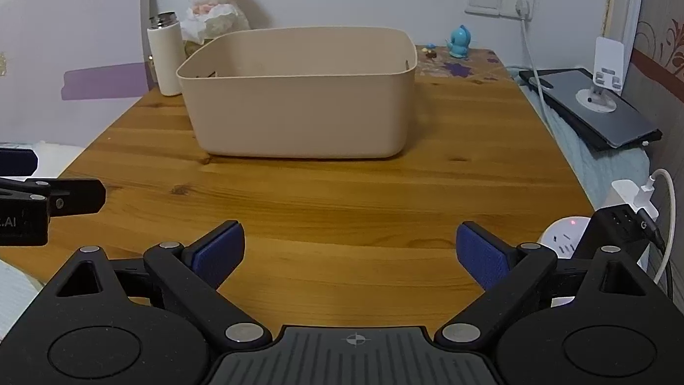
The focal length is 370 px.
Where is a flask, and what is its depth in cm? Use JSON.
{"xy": [164, 56], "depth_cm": 59.2}
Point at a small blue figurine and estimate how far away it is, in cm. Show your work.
Position in the image: (460, 41)
Opposite edges: (456, 58), (462, 25)
Size in the image = √((462 - 456)² + (58 - 25)²) = 34 px
True size ≈ 7.3 cm
Depth = focal length · true size / size in the image = 370 · 7.3 / 34 = 79.4 cm
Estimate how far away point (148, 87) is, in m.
0.834
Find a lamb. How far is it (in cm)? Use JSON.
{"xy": [215, 2], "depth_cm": 72.1}
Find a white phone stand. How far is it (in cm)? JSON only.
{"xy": [600, 106], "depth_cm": 64.9}
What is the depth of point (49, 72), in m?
0.831
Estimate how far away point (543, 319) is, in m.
0.057
